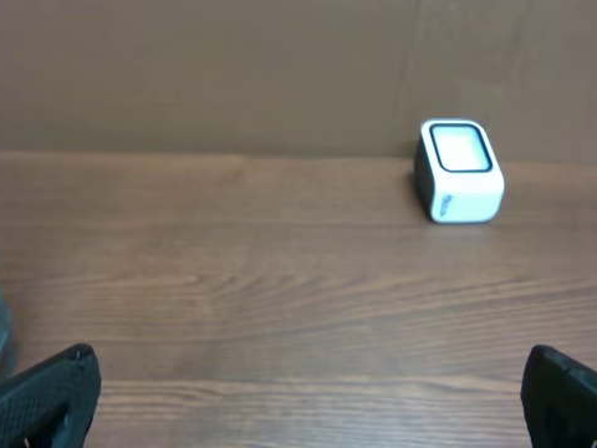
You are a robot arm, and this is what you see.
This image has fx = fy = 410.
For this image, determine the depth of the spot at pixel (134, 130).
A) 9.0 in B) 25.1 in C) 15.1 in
B)
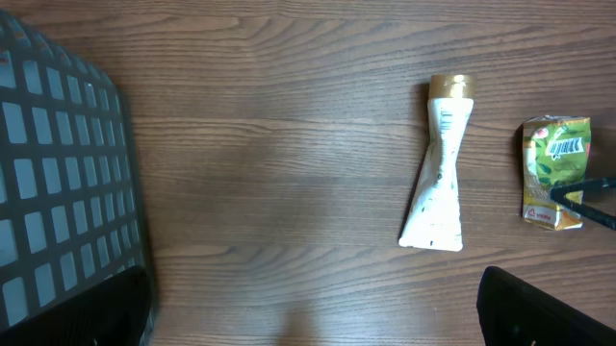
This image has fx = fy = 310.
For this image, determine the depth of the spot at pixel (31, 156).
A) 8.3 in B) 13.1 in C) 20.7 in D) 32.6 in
A)
